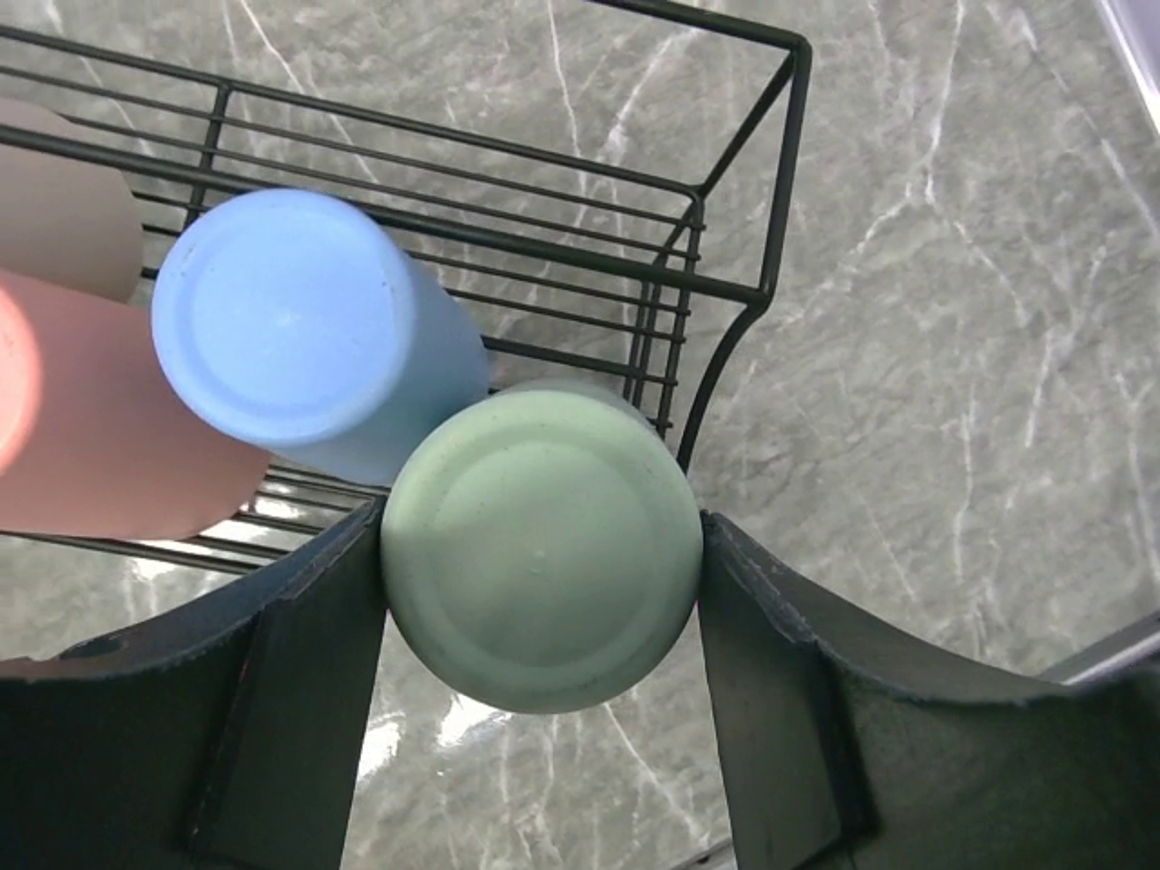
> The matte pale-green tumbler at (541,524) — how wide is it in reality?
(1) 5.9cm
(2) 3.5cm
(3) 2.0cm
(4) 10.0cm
1
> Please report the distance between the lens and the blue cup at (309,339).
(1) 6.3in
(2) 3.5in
1
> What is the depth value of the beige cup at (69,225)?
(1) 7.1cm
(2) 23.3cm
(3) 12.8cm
2
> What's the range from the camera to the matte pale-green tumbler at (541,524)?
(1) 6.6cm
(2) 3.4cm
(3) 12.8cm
3
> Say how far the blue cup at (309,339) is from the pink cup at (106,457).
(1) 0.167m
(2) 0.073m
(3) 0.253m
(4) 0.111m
2
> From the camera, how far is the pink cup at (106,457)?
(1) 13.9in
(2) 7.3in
2
